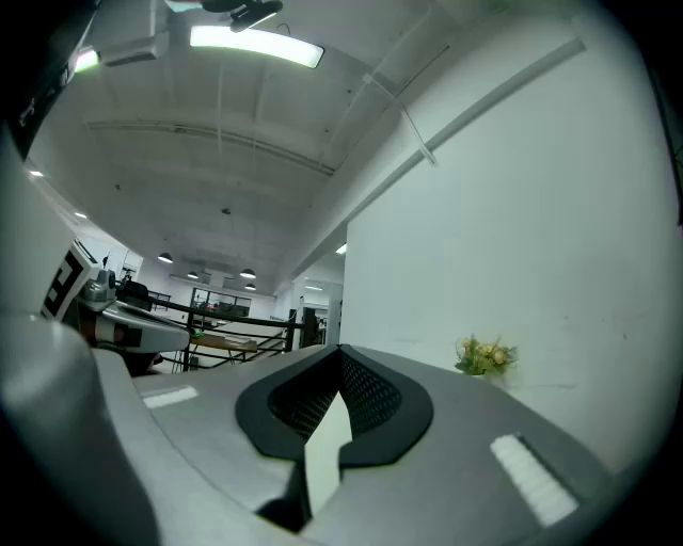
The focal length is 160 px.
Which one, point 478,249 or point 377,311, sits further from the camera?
point 377,311

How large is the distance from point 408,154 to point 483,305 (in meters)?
1.010

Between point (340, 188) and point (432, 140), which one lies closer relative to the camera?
point (432, 140)

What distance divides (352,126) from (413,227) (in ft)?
5.739

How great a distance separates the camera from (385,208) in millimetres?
1144

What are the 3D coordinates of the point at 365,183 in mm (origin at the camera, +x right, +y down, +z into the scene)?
(230, -834, 1491)

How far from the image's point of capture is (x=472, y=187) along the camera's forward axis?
570 mm

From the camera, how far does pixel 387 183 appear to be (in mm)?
1137

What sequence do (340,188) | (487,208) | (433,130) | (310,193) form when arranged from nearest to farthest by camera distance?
1. (487,208)
2. (433,130)
3. (340,188)
4. (310,193)

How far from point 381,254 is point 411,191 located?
461mm

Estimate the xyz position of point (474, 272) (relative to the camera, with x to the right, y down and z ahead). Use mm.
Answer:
(518, 20, 528)

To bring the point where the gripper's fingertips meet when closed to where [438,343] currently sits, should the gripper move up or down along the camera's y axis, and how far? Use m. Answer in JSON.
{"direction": "down", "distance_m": 0.278}

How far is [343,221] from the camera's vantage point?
5.504 feet

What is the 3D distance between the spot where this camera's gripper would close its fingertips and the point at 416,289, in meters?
0.768

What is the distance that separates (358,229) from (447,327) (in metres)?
1.109

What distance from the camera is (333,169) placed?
7.696 feet

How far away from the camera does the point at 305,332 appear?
2.288m

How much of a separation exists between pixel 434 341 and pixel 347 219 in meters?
1.366

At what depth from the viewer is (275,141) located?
186.8 cm

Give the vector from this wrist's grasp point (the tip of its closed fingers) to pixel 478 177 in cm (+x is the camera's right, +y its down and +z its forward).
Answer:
(62.3, -46.0, 43.4)

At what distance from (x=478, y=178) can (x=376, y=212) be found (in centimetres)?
78.7

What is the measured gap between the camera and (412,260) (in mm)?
833

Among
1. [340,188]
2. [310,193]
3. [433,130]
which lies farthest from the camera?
[310,193]

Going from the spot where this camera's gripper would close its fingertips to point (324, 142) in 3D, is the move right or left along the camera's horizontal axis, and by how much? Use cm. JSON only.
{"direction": "left", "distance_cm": 23.6}

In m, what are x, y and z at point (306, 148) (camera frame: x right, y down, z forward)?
(-0.521, -1.737, 2.011)

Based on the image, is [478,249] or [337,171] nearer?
[478,249]

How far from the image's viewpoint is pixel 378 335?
36.99 inches
